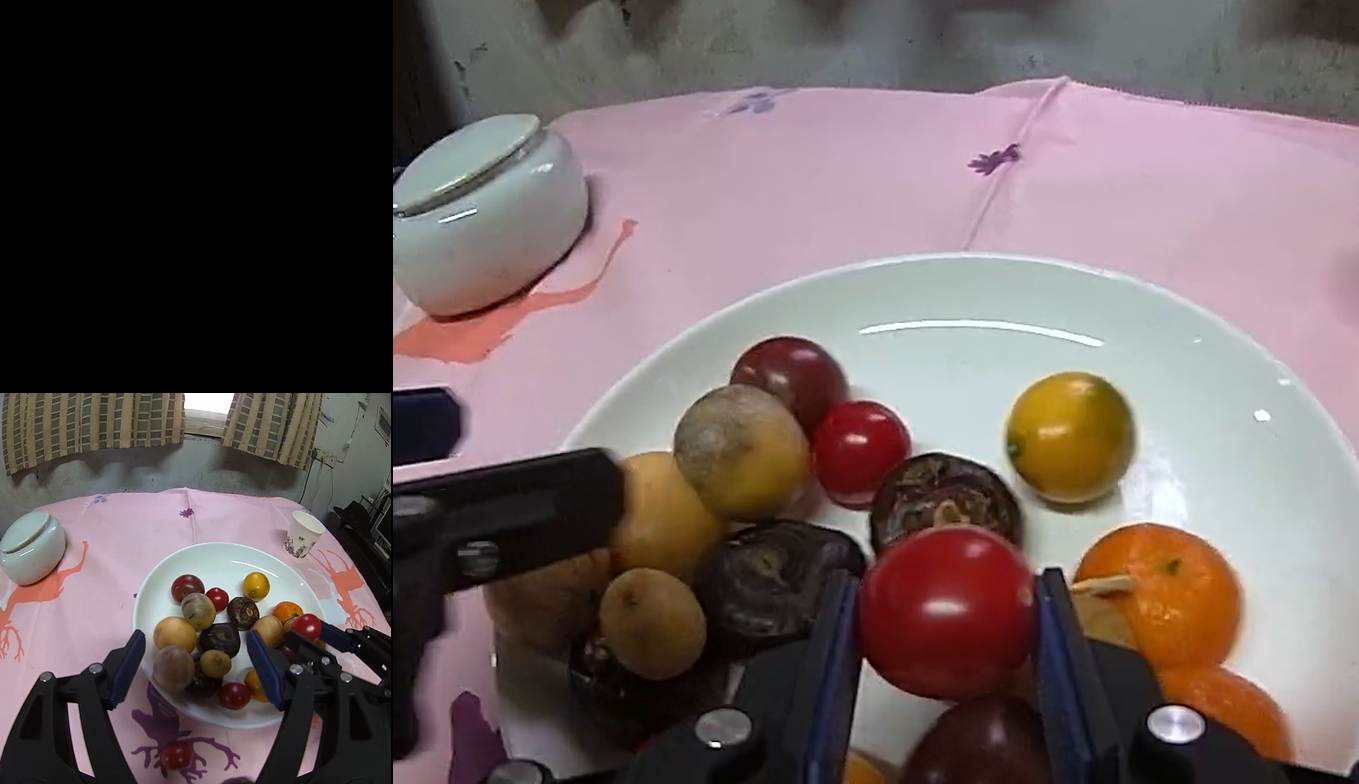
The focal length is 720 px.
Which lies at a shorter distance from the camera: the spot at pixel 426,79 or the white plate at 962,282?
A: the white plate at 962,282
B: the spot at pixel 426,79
A: the white plate at 962,282
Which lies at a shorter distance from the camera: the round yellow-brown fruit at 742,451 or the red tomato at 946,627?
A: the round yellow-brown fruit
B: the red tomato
B: the red tomato
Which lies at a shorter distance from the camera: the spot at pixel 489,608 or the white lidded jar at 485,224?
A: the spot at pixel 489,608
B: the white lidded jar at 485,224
A: the spot at pixel 489,608
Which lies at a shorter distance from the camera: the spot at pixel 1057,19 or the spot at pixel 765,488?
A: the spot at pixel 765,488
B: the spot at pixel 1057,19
A: the spot at pixel 765,488
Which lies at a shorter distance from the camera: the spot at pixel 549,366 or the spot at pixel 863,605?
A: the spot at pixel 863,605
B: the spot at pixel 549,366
A: the spot at pixel 863,605
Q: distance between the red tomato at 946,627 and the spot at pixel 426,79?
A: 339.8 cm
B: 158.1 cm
B: 158.1 cm
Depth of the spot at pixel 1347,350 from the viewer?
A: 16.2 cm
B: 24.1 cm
B: 24.1 cm
